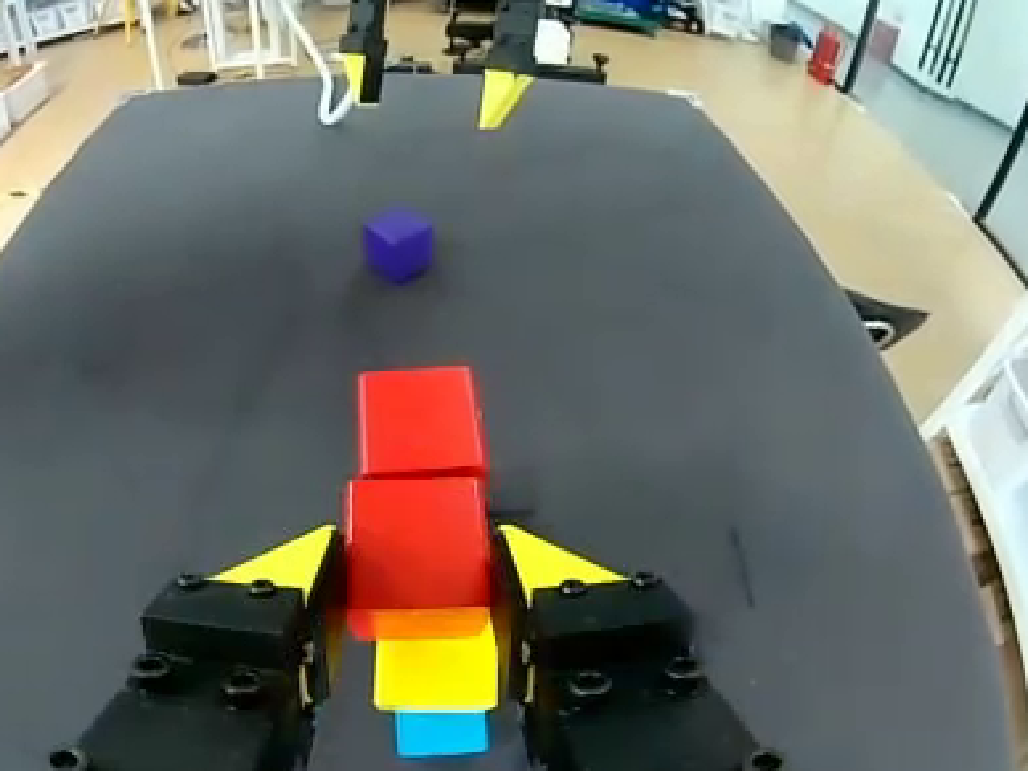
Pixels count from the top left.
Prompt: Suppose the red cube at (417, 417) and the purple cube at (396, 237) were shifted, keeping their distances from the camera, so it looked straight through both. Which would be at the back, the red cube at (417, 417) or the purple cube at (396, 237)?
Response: The purple cube

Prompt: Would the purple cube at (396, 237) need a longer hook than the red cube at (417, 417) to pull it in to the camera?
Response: Yes

